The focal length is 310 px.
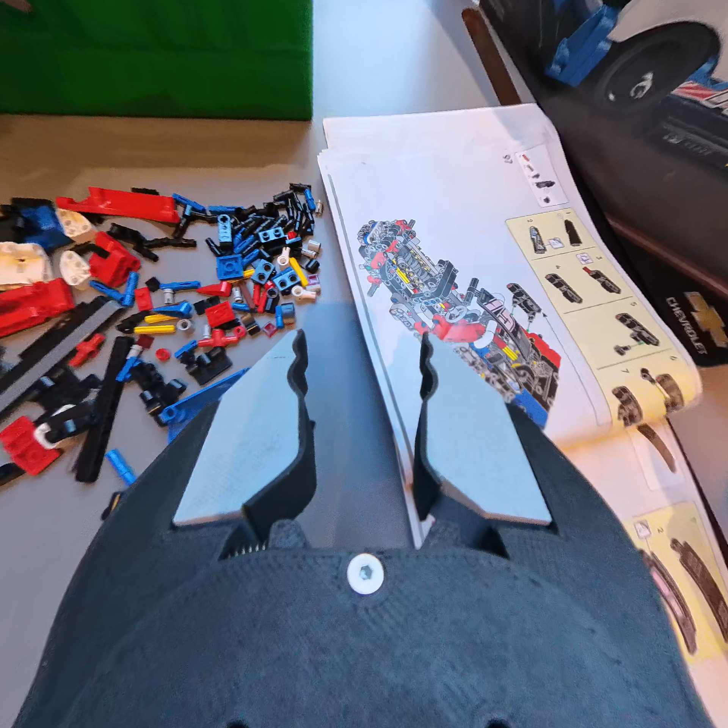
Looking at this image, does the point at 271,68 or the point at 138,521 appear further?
the point at 271,68

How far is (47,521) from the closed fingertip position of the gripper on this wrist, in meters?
0.207

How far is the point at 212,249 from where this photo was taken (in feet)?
0.694

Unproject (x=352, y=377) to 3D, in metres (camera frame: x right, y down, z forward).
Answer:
(-0.008, 0.009, 0.206)

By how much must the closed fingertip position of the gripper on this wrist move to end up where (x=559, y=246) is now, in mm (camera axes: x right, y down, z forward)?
(143, -71, 70)

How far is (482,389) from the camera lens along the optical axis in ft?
0.322

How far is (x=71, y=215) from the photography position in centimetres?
20.4

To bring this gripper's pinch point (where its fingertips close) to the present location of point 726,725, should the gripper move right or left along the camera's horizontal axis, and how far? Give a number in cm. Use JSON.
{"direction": "right", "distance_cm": 20.8}

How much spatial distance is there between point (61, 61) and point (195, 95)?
0.243ft

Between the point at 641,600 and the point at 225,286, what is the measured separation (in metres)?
0.226

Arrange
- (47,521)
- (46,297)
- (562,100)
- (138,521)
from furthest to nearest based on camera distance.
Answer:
(562,100)
(46,297)
(47,521)
(138,521)

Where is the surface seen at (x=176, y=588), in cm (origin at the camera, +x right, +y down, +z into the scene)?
(-3.1, 3.8, 5.1)

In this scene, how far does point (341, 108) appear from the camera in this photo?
254mm

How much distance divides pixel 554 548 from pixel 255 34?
286 millimetres

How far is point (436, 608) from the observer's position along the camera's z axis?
0.046 meters

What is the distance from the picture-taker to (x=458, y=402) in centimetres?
9.2

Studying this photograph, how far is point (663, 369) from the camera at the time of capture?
0.188 m

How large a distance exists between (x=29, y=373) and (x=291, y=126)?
25.0cm

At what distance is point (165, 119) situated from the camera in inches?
9.33

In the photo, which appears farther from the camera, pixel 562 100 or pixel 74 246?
pixel 562 100

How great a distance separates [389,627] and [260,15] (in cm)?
28.1

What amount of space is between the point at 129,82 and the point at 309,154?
0.407 ft

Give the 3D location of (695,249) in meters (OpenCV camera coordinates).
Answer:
(0.222, -0.077, 0.205)

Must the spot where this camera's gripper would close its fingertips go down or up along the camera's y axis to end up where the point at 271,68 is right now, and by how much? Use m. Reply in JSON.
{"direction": "up", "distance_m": 0.185}

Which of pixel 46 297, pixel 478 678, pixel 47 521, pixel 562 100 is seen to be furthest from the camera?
pixel 562 100

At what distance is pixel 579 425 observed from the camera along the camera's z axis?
0.180 m

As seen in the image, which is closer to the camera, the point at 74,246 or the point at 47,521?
the point at 47,521
